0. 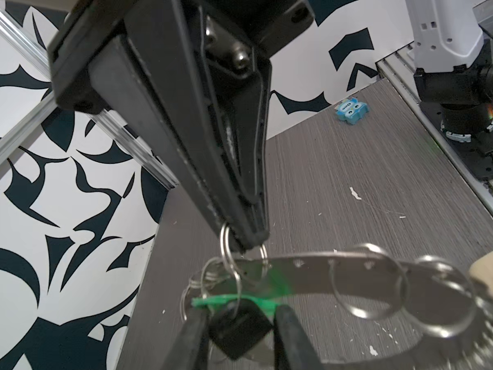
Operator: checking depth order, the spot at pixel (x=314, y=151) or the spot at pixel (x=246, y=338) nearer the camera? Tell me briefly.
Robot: The spot at pixel (x=246, y=338).
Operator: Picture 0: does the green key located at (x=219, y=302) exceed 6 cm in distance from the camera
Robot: yep
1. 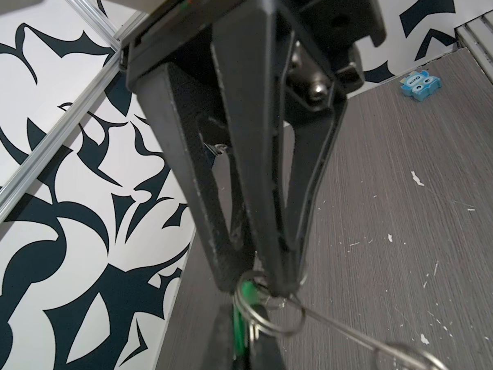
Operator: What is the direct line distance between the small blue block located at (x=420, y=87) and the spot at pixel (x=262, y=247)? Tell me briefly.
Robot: 62.8 cm or so.
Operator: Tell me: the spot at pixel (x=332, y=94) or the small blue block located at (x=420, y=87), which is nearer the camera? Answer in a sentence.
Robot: Pretty sure it's the spot at pixel (x=332, y=94).
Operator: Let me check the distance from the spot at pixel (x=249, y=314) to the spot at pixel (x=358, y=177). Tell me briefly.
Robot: Around 52.2 cm.
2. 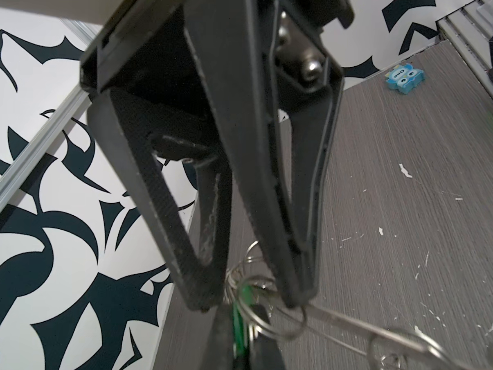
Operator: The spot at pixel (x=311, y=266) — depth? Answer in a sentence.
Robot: I'd say 8.0 cm.
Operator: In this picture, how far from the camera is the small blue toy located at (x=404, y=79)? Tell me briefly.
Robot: 56.4 cm, roughly.
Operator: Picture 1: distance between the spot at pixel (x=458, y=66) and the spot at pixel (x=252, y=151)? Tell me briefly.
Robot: Estimated: 67.2 cm.
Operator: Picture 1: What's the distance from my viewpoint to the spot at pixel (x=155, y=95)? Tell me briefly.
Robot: 9.7 cm, roughly.
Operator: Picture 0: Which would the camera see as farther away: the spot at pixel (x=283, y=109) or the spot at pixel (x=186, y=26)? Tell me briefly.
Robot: the spot at pixel (x=283, y=109)
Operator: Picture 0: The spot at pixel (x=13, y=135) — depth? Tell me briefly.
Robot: Looks like 55.8 cm.
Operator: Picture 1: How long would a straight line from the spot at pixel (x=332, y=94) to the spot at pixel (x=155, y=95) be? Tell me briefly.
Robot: Looks like 6.9 cm.
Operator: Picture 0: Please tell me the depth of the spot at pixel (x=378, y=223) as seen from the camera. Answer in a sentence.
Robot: It's about 45.3 cm away.
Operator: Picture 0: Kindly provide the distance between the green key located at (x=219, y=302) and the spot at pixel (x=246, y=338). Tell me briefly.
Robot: About 1.3 cm.
